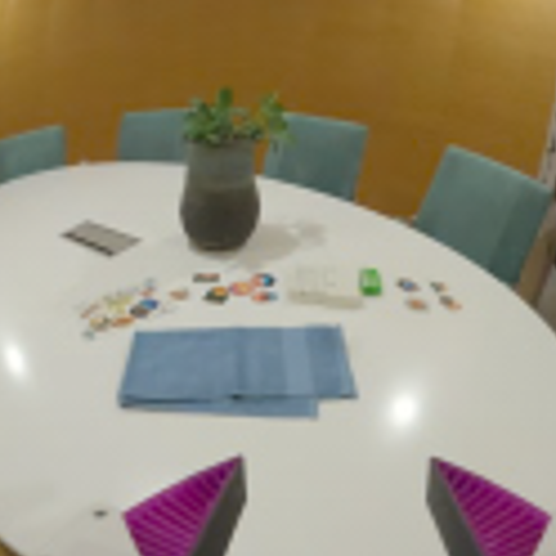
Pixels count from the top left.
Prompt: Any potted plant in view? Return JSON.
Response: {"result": true}

